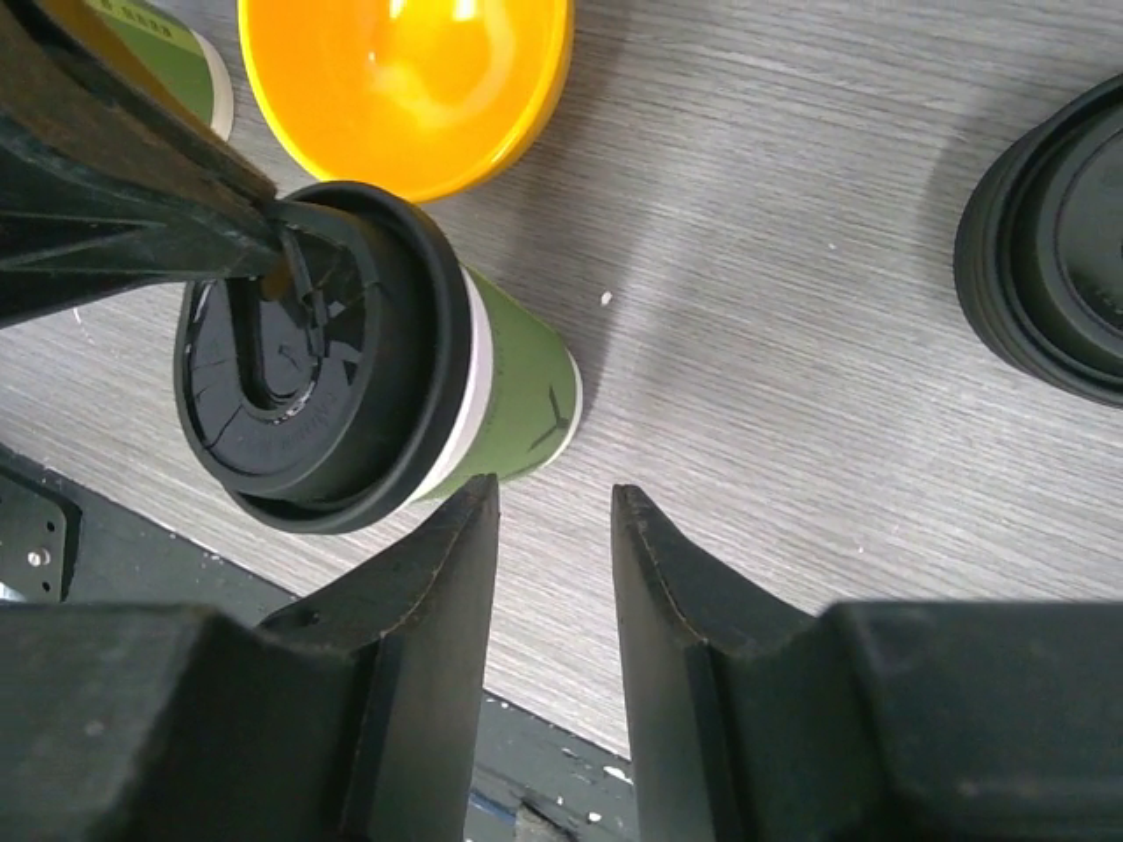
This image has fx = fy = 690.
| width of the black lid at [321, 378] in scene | 3 inches |
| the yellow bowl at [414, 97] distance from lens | 10 inches |
